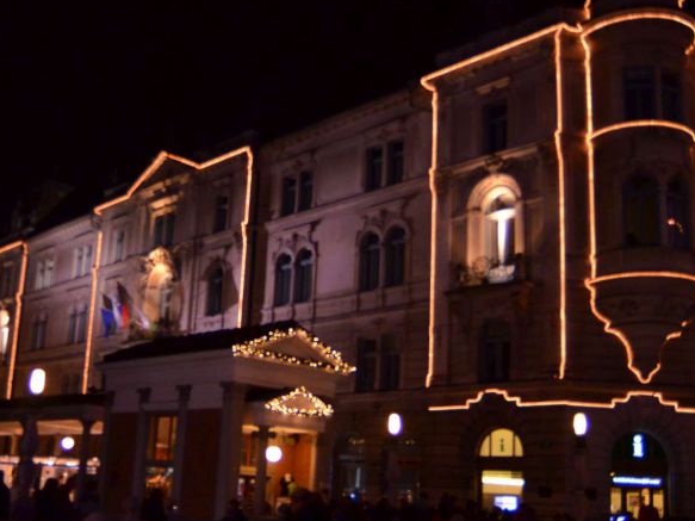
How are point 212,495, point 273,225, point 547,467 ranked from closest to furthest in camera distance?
point 212,495
point 547,467
point 273,225

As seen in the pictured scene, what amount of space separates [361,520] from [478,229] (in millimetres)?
14392

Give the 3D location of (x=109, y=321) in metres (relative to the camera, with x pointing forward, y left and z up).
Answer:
(43.46, 12.05, -3.07)

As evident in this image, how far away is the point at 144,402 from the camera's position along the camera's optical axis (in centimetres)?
2183

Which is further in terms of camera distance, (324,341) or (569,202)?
(324,341)

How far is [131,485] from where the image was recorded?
70.4 feet

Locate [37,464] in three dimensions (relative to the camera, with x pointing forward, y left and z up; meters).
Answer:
(30.29, 11.03, -7.28)

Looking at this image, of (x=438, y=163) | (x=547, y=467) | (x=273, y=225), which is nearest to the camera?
(x=547, y=467)

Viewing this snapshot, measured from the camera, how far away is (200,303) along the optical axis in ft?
136

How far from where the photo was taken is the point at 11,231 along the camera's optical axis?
200ft

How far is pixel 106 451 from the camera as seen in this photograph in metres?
22.4

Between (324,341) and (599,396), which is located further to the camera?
(324,341)

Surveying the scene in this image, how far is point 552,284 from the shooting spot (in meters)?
28.9

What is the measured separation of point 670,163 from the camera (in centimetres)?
2860

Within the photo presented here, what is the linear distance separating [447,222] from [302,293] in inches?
323

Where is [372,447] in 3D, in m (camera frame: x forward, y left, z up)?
(32.22, -0.89, -6.84)

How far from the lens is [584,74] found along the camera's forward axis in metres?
30.1

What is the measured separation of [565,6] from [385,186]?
9.22 metres

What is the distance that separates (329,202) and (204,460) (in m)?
18.7

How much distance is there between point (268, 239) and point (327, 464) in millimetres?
15442

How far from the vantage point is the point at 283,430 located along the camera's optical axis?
22769 mm

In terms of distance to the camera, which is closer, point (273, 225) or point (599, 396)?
point (599, 396)

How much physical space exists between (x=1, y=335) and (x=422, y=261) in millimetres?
36628
